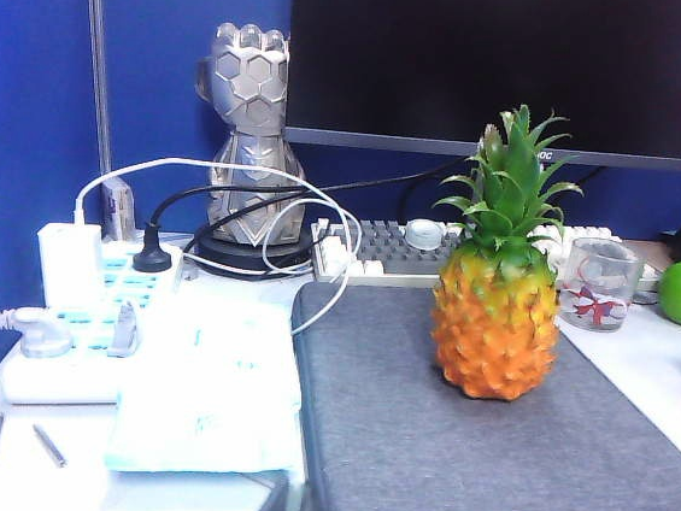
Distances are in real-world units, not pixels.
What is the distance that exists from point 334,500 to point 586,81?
1.784 feet

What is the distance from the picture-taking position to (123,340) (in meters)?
0.421

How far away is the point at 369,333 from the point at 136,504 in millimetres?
250

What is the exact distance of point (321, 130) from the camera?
60.5 cm

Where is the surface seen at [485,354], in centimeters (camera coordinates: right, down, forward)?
(11.2, 7.7, 42.1)

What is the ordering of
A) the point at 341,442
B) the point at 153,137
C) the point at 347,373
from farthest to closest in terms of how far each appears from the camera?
the point at 153,137 → the point at 347,373 → the point at 341,442

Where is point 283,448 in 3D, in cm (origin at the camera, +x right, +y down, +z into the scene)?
(-3.5, 12.0, 33.8)

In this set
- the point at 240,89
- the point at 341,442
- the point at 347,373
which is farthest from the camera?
the point at 240,89

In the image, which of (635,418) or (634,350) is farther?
(634,350)

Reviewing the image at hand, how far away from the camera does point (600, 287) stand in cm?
60.5

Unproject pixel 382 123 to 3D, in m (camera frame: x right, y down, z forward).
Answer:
(0.047, -0.147, 0.613)

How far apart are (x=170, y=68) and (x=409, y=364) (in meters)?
0.477

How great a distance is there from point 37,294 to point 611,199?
77.5cm

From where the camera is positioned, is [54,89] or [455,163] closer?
[54,89]

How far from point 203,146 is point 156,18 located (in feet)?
0.516

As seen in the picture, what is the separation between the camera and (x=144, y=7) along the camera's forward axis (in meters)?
0.664

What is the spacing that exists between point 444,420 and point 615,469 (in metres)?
0.118

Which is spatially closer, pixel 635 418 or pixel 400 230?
pixel 635 418

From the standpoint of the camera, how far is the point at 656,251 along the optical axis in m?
0.828

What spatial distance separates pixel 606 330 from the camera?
62.2 cm

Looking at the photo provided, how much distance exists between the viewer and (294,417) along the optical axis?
357 mm

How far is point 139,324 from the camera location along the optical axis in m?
0.442

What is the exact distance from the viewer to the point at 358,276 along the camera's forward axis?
0.631 metres
